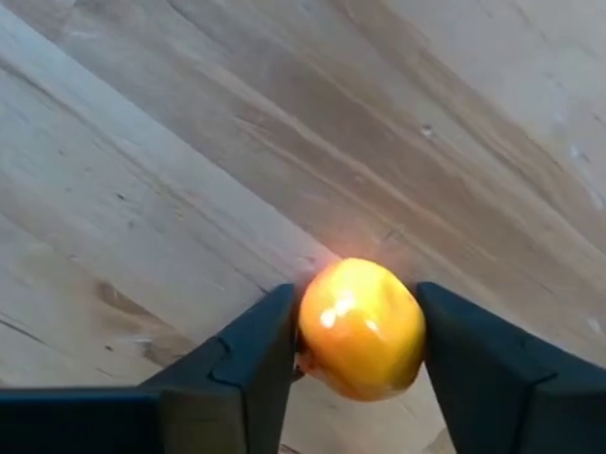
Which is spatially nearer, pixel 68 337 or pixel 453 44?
pixel 453 44

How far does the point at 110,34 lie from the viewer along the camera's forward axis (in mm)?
95

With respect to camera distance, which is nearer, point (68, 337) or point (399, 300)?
point (399, 300)

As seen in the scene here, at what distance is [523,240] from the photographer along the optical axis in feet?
0.34

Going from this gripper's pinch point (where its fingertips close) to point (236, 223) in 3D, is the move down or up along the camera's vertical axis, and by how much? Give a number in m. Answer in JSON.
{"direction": "up", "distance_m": 0.020}

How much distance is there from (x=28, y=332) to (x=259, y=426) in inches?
3.30

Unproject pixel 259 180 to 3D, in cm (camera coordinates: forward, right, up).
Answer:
(10.2, -1.1, 1.1)

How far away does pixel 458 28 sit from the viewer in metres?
0.09

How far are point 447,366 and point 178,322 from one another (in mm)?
71

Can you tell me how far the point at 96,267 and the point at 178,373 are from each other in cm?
6.1

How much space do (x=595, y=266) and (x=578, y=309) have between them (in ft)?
0.04

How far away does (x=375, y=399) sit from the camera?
0.301ft

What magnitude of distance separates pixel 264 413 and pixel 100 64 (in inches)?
3.32

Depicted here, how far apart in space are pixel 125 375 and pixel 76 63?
83 millimetres

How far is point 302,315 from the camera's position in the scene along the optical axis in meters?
0.10

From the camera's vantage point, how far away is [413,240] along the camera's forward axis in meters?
0.10

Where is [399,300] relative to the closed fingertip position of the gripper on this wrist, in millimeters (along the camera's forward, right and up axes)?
(-17, 5, 2)

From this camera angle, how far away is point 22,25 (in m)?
0.10

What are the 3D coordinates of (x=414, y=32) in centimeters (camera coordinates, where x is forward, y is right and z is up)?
(9.1, 2.5, 4.4)

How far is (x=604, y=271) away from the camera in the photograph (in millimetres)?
104

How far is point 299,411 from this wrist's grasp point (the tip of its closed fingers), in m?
0.04

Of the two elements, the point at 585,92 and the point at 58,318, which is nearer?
the point at 585,92

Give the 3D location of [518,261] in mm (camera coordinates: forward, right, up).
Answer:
(105, 57, -9)

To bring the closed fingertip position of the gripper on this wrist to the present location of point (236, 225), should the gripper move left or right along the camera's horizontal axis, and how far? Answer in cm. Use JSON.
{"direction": "left", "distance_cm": 3.3}

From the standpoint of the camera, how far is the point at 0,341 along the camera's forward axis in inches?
4.63
